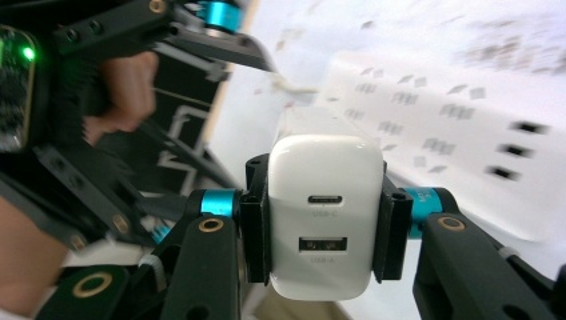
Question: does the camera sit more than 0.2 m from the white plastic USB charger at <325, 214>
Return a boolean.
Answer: False

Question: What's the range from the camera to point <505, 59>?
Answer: It's roughly 19.7 cm from the lens.

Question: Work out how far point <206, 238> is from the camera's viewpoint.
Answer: Point <206, 238> sits about 6.7 cm away.

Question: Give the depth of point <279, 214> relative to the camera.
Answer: Close to 8.2 cm.

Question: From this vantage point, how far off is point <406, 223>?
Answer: Estimated at 7.9 cm.

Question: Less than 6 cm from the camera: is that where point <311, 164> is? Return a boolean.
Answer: False

